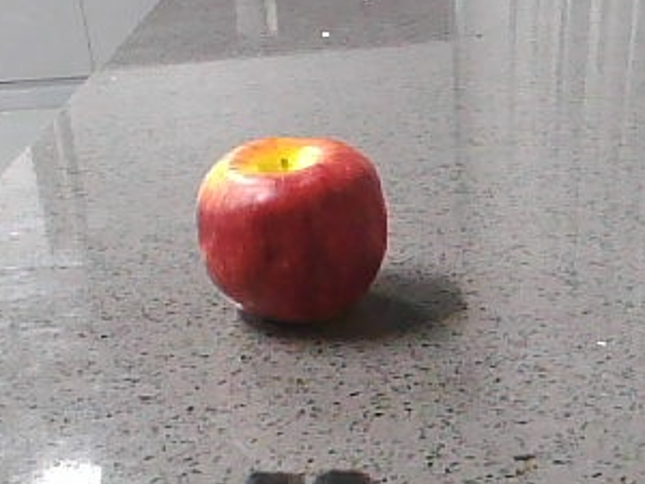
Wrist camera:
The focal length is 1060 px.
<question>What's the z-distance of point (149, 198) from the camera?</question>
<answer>~560 mm</answer>
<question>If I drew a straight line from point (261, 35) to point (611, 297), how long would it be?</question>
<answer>~572 mm</answer>
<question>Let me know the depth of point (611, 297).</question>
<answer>~411 mm</answer>
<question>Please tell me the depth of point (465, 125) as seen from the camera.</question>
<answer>~638 mm</answer>
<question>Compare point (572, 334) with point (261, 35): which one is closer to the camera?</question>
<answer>point (572, 334)</answer>
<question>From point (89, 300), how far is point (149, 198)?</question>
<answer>~125 mm</answer>
